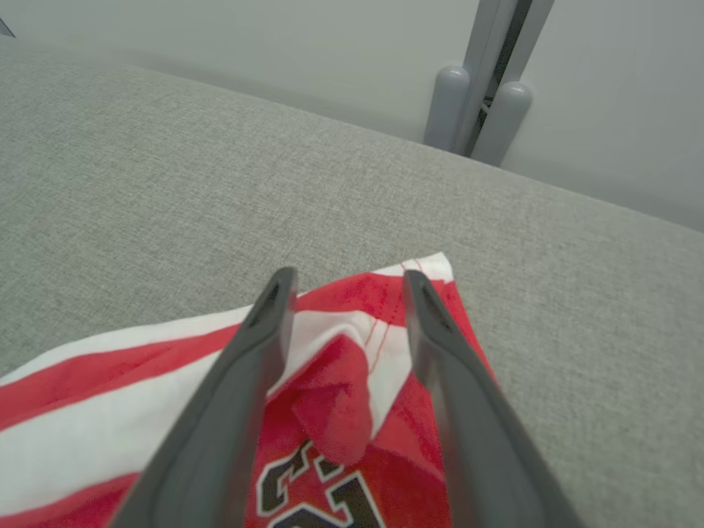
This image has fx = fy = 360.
Operator: Estimate how far from the lens the spot at pixel (x=94, y=266) is. (Unit: cm) Answer in a sentence.
Robot: The depth is 14.7cm.
Operator: The spot at pixel (x=199, y=324) is how far from the camera (cm)? Tell me briefly.
Robot: Roughly 13.2cm.
Operator: depth of the black lettering located at (x=273, y=481)
(Unit: cm) Answer in a sentence.
Robot: That's 10.5cm.
